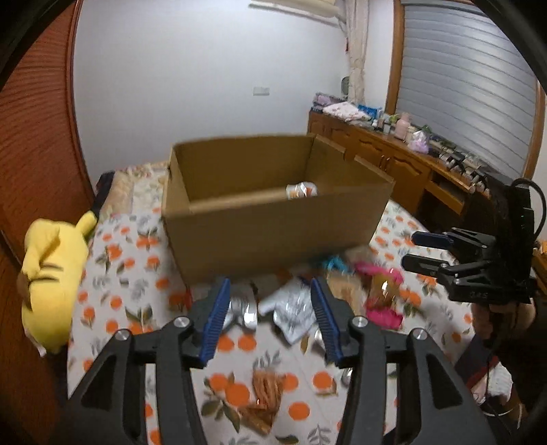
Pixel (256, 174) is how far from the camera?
It's about 0.44 meters away.

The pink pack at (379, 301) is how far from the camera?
It's about 0.22 meters away.

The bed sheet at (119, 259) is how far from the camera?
It's about 0.27 meters away.

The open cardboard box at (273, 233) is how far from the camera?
It's about 0.23 meters away.

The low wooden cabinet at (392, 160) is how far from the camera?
It's about 1.33 meters away.

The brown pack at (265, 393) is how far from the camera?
It's about 0.15 meters away.

